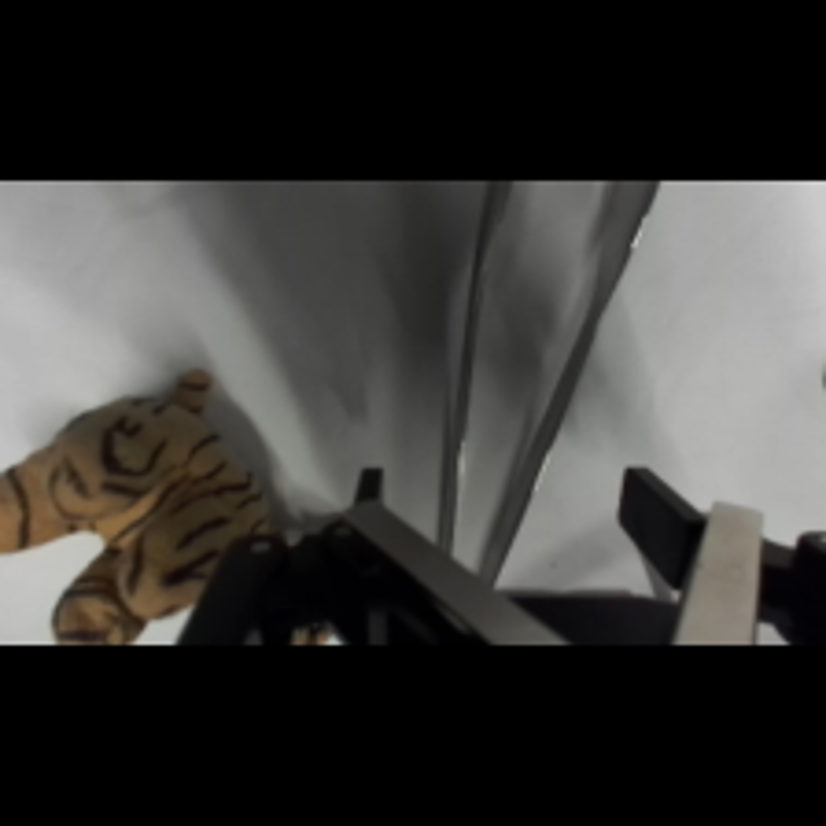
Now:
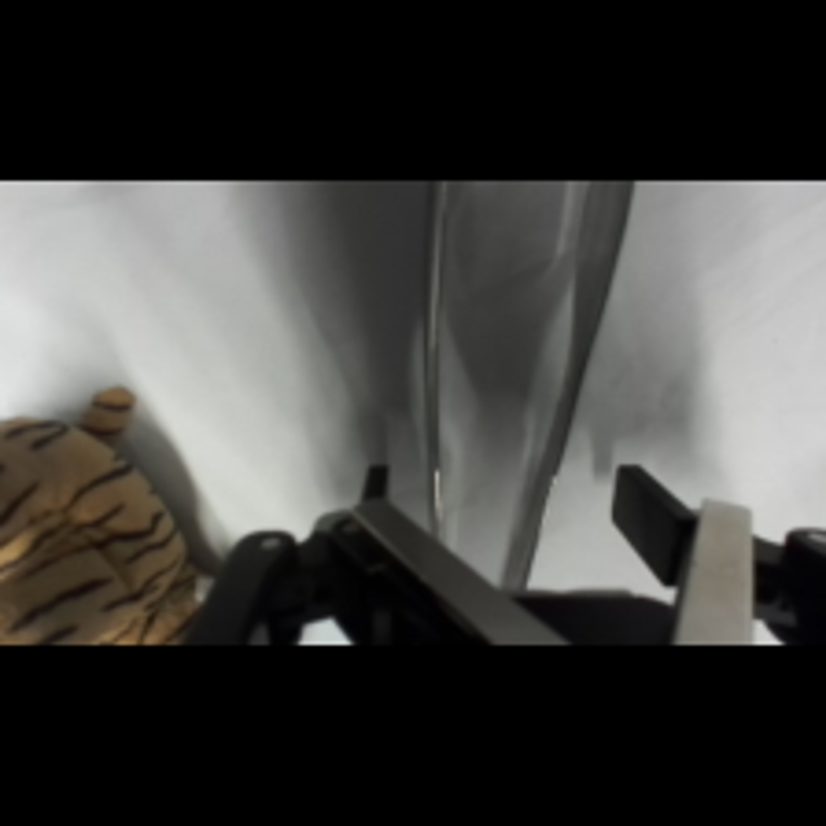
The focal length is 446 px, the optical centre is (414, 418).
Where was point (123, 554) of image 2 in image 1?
[233, 502]
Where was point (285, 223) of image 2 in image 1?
[335, 210]
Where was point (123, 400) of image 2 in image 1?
[202, 381]
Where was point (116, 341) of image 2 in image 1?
[194, 329]
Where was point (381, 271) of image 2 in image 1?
[420, 243]
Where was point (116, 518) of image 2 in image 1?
[222, 472]
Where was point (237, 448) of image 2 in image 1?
[306, 413]
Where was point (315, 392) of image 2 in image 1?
[370, 356]
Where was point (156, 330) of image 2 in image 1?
[229, 315]
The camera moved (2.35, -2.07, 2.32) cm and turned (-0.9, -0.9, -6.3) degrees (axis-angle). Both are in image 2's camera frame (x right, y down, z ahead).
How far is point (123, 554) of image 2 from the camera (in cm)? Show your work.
Same point in image 1: (233, 502)
Lens distortion: small
Corrected for the turn = (233, 502) rotated by (0.9, 0.9, 6.3) degrees = (234, 474)
Disparity in x = 234 - 123 = 111 px
Pixels from centre = 234 - 414 = -180 px
Depth = (focal length * move right - pixels from centre * move ahead) / disparity = (446 * 2.35 - (-180) * 2.32) / 111 = (1048.1 - (-417.6)) / 111 = 1465.7 / 111 = 13.2 cm
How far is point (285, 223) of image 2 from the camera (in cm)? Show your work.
Same point in image 1: (335, 210)
Lens distortion: small
Corrected for the turn = (335, 210) rotated by (0.9, 0.9, 6.3) degrees = (365, 195)
Disparity in x = 365 - 285 = 80 px
Pixels from centre = 365 - 414 = -49 px
Depth = (focal length * move right - pixels from centre * move ahead) / disparity = (446 * 2.35 - (-49) * 2.32) / 80 = (1048.1 - (-113.68)) / 80 = 1161.78 / 80 = 14.5 cm
